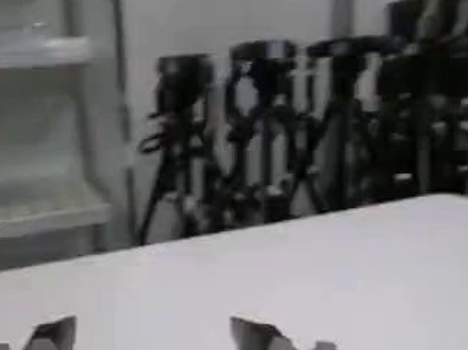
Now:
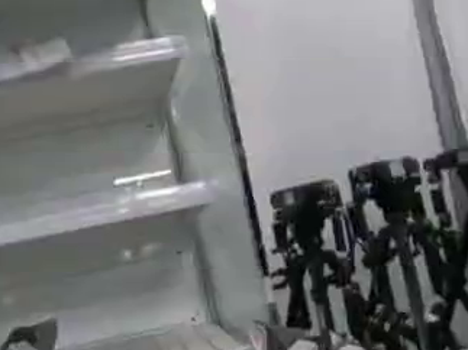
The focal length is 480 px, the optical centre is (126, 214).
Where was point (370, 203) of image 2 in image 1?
[245, 81]
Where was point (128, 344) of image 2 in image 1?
[3, 194]
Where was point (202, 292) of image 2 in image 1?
[78, 149]
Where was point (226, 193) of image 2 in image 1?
[104, 51]
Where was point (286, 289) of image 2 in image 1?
[156, 154]
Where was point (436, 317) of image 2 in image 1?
[280, 191]
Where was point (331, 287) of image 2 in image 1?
[194, 156]
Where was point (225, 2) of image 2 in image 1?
out of view
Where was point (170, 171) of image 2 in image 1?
[58, 19]
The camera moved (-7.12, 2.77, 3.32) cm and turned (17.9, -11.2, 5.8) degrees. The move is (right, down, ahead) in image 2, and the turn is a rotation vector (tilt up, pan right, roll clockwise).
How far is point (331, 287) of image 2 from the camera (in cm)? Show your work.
Same point in image 1: (194, 156)
Lens distortion: small
Corrected for the turn = (194, 156) rotated by (-17.9, 11.2, -5.8) degrees = (297, 296)
Parallax in x = 297 - 331 = -34 px
Pixels from centre = 297 - 126 = 171 px
Depth = (focal length · move right - pixels from centre · move ahead) / parallax = (480 · (-7.12) - 171 · 3.32) / (-34) = (-3417.6 - 567.72) / (-34) = -3985.32 / (-34) = 117.2 cm
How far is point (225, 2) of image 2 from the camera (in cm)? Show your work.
Same point in image 1: out of view, so can't triangulate
Depth ≈ 170.2 cm
